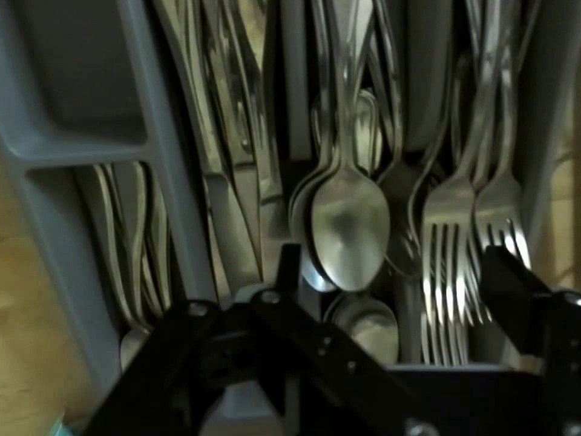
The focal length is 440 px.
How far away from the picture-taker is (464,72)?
20.0 cm

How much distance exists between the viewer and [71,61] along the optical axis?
22.3 centimetres

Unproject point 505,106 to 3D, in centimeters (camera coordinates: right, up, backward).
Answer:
(9.9, 5.1, -20.0)

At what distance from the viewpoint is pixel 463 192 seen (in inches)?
8.50

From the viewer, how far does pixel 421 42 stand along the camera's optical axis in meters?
0.196

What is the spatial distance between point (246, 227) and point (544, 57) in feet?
0.535

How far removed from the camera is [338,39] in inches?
7.85

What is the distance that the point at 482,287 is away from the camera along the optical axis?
0.530 feet

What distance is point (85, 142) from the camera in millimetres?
213

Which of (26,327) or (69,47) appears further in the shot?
(26,327)

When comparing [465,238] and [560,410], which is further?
[465,238]

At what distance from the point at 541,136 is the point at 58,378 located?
34.9 centimetres

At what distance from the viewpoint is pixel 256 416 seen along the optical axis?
0.281 metres

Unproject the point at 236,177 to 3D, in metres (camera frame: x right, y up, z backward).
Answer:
(-0.027, 0.021, -0.228)

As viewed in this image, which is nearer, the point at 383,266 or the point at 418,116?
the point at 418,116

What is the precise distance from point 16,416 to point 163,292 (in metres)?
0.195

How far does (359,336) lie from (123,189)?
161 mm
